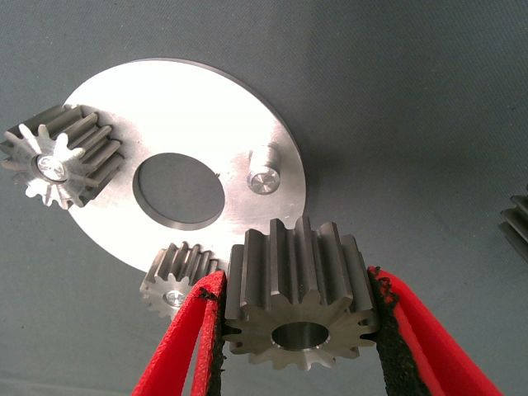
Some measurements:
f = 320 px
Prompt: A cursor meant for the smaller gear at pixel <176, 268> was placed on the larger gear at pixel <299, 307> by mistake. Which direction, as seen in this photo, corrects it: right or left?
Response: left

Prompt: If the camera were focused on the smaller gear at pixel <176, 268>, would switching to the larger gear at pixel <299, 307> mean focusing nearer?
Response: yes

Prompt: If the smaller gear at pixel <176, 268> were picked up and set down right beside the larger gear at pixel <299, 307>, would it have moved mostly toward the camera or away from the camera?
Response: toward the camera

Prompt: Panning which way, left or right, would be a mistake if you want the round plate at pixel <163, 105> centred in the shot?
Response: right

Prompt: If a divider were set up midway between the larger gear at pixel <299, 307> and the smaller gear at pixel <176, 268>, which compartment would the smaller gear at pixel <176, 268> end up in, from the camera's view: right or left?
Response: left

